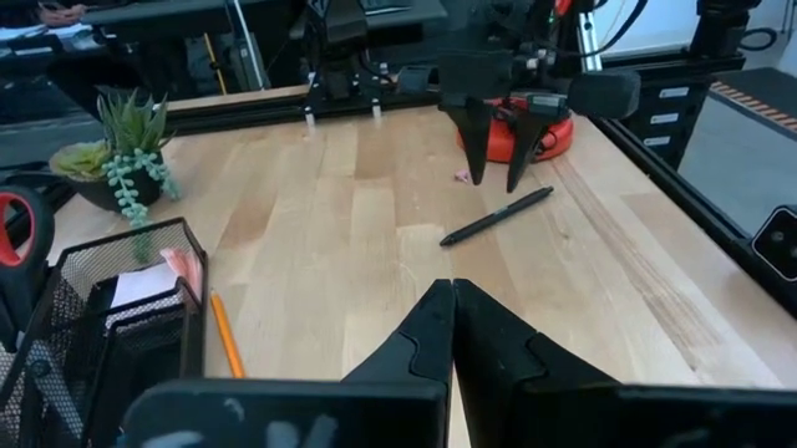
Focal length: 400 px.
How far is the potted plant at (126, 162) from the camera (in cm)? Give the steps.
Actual size ≈ 13.3 cm
Edge pixels: (94, 203), (166, 112)
Size in pixels = √((166 - 94)² + (203 - 112)²) = 116 px
Depth = focal length · actual size / size in pixels = 400 · 13.3 / 116 = 45.9 cm
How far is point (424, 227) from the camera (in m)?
0.407
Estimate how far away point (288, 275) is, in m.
0.372
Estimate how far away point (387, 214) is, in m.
0.431
